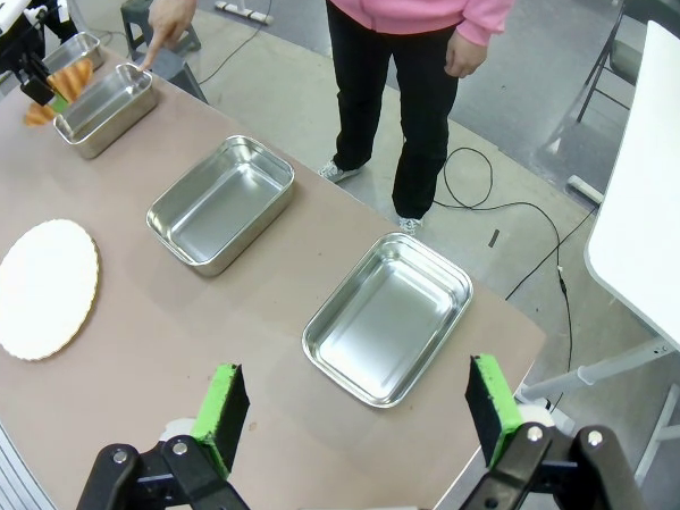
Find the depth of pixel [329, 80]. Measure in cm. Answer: 202.0 cm
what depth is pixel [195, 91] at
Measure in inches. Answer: 59.5 in
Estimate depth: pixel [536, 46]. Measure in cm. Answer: 221.7 cm
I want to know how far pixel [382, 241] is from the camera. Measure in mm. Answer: 479 mm
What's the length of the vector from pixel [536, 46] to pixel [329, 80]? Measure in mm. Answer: 1425 mm
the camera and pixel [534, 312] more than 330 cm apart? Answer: no
